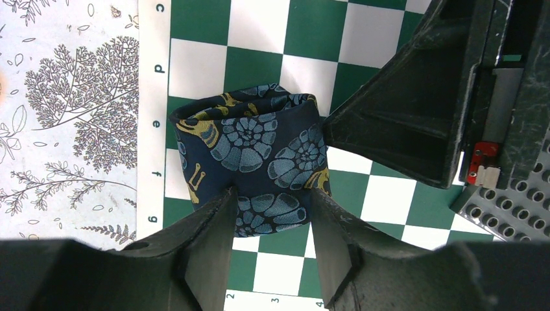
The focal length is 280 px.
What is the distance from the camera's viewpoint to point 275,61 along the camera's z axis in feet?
0.609

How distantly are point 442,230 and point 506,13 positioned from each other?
0.175 metres

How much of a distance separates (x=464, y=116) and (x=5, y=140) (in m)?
0.279

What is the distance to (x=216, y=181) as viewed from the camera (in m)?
0.145

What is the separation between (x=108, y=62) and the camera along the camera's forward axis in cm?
18.4

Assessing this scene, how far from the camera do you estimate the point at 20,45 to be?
0.180 meters

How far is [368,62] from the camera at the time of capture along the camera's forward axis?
18.7cm

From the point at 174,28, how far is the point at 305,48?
8.7 cm

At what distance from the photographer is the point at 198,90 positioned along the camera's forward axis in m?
0.189

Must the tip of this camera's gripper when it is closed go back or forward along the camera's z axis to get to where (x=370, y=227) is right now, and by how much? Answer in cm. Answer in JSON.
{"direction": "back", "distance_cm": 5.8}

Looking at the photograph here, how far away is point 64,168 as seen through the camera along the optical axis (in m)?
0.201

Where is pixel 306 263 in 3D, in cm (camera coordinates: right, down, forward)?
(2.4, 8.4, 22.3)

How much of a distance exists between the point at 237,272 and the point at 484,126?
192 mm

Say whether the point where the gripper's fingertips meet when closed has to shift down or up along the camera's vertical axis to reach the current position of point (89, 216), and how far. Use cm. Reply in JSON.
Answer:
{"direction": "down", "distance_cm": 2.5}

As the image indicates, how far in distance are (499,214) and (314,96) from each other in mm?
171

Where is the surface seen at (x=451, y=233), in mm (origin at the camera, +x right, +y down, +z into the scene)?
(139, 60, 220)

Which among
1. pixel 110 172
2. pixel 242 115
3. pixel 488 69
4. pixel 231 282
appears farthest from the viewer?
pixel 231 282

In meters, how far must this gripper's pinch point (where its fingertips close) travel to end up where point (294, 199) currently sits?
0.013

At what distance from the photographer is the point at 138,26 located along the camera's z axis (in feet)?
0.587

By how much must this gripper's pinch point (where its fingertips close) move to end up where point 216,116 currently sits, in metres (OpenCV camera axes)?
(-0.032, -0.043, 0.011)

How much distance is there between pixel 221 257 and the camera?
4.29 inches

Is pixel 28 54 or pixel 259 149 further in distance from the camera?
pixel 28 54

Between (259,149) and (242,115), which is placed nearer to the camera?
(259,149)

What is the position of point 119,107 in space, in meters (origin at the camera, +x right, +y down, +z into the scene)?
(-0.109, -0.035, 0.191)

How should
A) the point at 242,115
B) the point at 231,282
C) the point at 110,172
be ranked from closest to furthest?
1. the point at 242,115
2. the point at 110,172
3. the point at 231,282

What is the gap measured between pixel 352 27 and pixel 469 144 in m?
0.108

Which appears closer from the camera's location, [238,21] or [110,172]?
[238,21]
